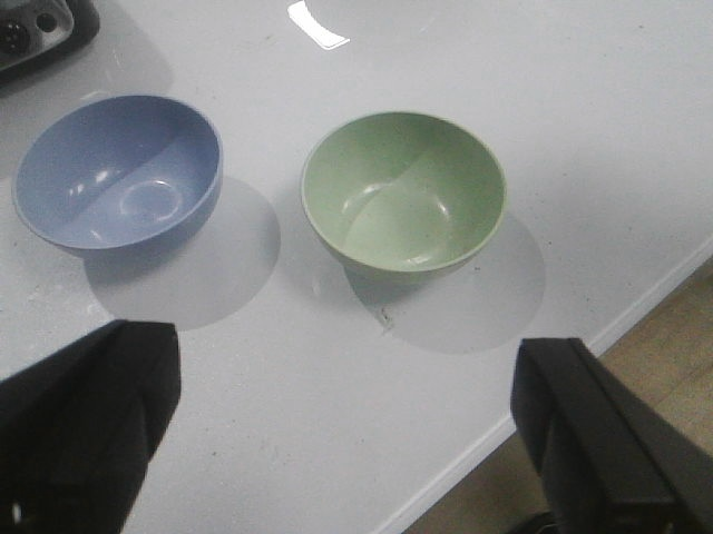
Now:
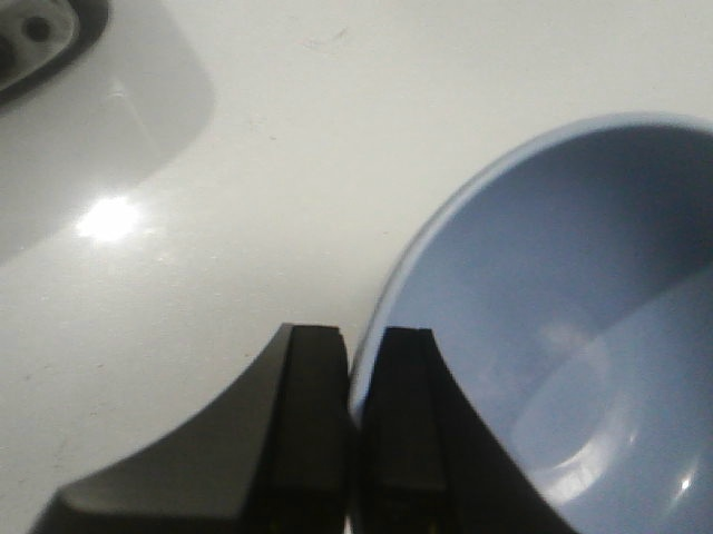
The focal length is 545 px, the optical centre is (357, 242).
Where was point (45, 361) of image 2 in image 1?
[24, 235]
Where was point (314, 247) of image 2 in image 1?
[238, 160]
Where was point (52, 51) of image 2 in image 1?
[58, 39]
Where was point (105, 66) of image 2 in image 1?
[94, 61]
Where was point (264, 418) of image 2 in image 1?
on the gripper
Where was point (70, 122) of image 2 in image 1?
[65, 93]
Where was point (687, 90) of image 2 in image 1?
[523, 58]
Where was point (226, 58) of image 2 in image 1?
[182, 53]
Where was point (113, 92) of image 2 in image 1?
[98, 76]
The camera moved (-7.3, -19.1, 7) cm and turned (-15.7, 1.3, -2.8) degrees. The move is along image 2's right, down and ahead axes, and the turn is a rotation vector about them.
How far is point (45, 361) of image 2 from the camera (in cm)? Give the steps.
In image 1: (24, 235)
Lens distortion: small
Corrected for the turn = (24, 235) rotated by (15.7, -1.3, 2.8) degrees = (-5, 62)
Parallax in y = 62 - 361 = -299 px
Pixels from centre = 62 - 242 = -180 px
Depth = (focal length * move down - pixels from centre * move ahead) / parallax = (545 * (-19.1) - (-180) * 7) / (-299) = (-10409.5 - (-1260)) / (-299) = -9149.5 / (-299) = 30.6 cm
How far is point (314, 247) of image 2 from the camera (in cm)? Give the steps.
In image 1: (238, 160)
Lens distortion: small
Corrected for the turn = (238, 160) rotated by (15.7, -1.3, 2.8) degrees = (222, -11)
Parallax in y = -11 - 247 = -258 px
Pixels from centre = -11 - 242 = -253 px
Depth = (focal length * move down - pixels from centre * move ahead) / parallax = (545 * (-19.1) - (-253) * 7) / (-258) = (-10409.5 - (-1771)) / (-258) = -8638.5 / (-258) = 33.5 cm
